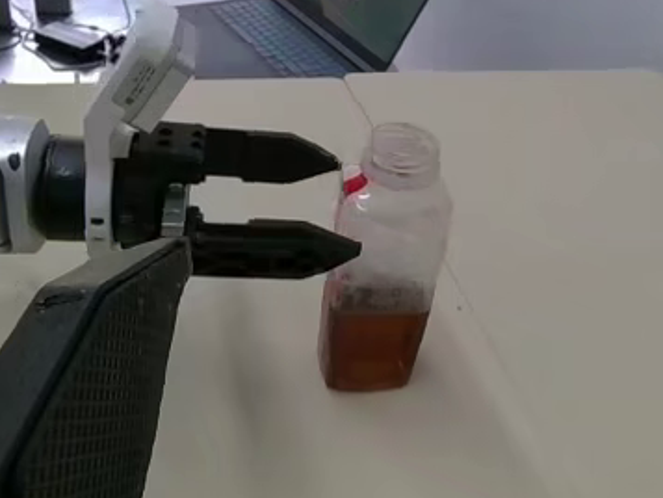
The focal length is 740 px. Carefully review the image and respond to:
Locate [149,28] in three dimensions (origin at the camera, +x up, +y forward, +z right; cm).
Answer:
(9.2, 30.1, -7.6)

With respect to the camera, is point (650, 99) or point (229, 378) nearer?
point (229, 378)

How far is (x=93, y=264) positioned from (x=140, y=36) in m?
0.235

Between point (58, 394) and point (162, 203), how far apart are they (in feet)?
0.901

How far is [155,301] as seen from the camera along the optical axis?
0.090 m

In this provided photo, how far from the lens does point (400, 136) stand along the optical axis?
0.350 m

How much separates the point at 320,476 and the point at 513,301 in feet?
0.632

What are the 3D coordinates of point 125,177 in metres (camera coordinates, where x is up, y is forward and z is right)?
(0.032, 0.324, -0.091)

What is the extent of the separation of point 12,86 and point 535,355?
0.480 meters

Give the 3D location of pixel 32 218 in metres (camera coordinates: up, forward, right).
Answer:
(0.014, 0.341, -0.137)

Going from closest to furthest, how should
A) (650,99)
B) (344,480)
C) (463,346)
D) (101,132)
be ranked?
(101,132), (344,480), (463,346), (650,99)

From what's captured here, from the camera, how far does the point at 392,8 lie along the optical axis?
3.392 ft

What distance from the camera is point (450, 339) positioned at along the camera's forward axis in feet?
1.528

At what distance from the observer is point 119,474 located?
0.077 meters

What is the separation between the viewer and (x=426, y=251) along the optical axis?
368mm

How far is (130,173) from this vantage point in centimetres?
32.4

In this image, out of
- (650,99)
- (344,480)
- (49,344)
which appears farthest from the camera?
(650,99)

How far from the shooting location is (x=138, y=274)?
0.281ft

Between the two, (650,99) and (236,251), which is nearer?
(236,251)

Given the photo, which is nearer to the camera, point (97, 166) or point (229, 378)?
point (97, 166)

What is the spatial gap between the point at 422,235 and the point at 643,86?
563 mm

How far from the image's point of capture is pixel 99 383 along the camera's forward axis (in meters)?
0.073

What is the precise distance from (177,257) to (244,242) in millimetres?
230
